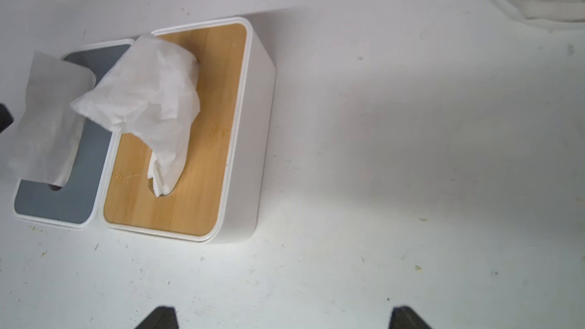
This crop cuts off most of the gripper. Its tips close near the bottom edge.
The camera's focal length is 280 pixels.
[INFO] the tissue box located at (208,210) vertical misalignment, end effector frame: down: 31 millimeters
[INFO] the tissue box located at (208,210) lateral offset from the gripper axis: left: 52 millimeters
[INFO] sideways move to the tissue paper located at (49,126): left: 214 millimeters
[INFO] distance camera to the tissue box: 202 millimeters
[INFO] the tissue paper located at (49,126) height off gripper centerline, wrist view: up: 2 millimeters
